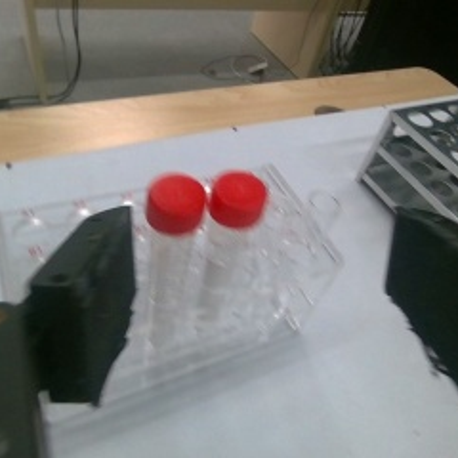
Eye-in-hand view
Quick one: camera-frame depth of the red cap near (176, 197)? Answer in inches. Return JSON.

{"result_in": 5.5}

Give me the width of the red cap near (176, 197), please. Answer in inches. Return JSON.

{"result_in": 0.8}

